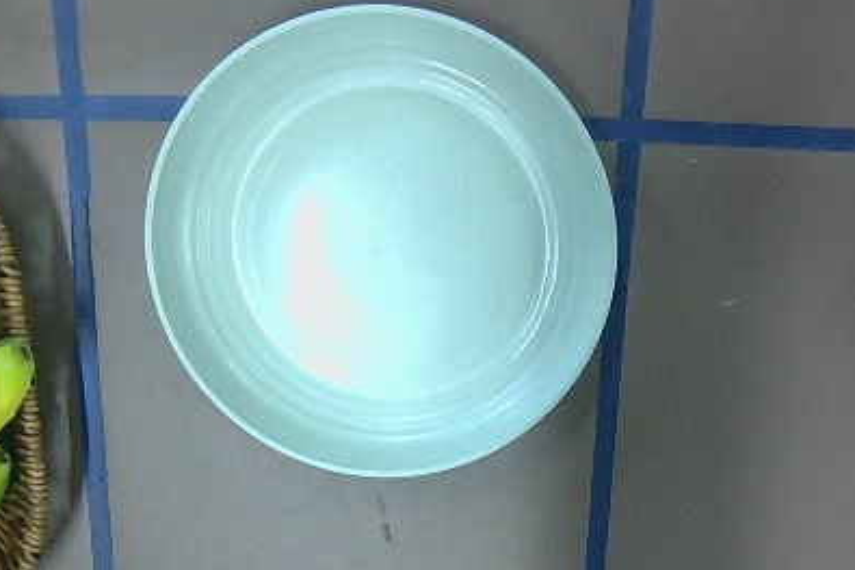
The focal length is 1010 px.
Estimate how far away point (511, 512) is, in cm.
48.6
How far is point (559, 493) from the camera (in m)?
0.48
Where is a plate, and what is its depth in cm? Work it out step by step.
Location: (382, 241)
Edge pixels: (380, 5), (380, 475)
Size in pixels = 475 − 5 = 470 px
Real size ≈ 19.6 cm
Distance = focal length × real size ÷ size in pixels = 1010 × 19.6 ÷ 470 = 42.1 cm
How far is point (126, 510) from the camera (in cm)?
48.2
